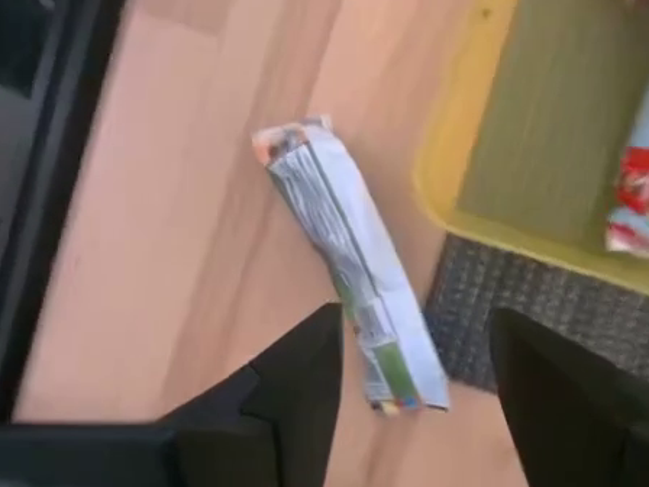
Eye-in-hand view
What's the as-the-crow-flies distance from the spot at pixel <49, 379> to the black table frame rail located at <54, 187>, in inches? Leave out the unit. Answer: 3.8
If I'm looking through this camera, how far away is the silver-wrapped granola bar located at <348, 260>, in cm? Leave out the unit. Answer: 20.5
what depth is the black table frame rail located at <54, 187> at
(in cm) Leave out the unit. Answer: 23.8
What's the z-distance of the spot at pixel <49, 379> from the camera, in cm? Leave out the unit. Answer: 25.3
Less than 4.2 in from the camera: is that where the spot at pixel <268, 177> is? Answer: No.
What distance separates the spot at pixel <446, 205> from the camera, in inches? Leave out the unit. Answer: 8.1
